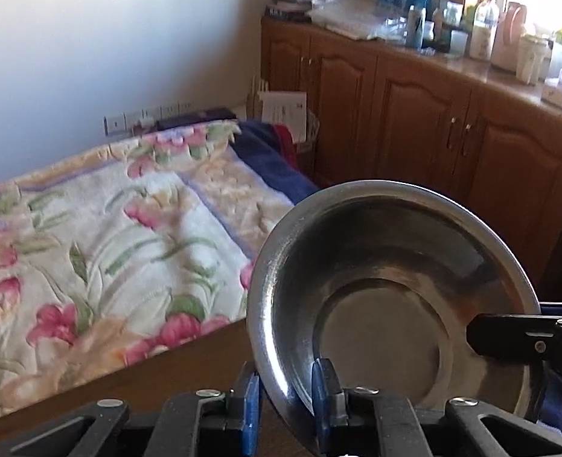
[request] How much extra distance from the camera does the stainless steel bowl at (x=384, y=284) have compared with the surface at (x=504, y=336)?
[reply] Approximately 3.8 centimetres.
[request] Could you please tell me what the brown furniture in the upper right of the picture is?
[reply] It is a row of wooden cabinets with a cluttered countertop.
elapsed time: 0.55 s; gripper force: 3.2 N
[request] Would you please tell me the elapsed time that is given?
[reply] 0.55 s
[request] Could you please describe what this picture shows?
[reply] A shiny metal bowl is held up by a black gripper in a room with a flower-patterned cloth spread out behind it and wooden cabinets along the far side.
